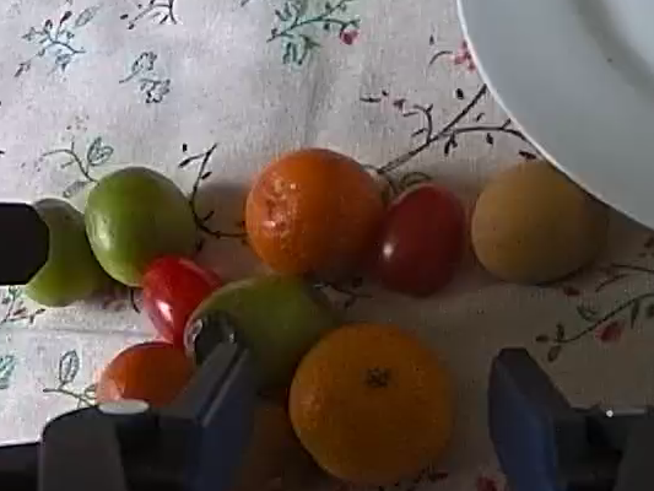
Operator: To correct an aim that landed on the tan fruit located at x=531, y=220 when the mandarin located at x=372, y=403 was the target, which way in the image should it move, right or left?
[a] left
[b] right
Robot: a
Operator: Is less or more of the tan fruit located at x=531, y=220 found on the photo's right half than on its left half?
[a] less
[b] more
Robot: b
